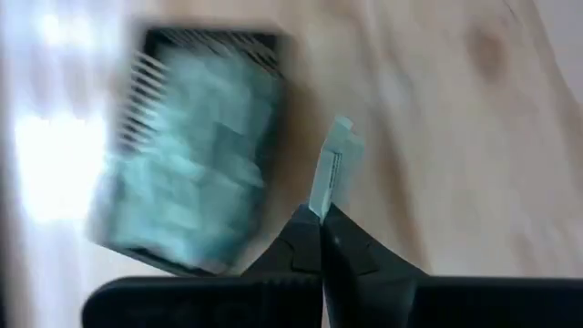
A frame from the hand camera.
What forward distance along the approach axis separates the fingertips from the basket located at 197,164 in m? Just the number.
0.061
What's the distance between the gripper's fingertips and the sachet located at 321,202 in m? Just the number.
0.011
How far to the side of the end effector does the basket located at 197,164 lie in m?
0.065 left
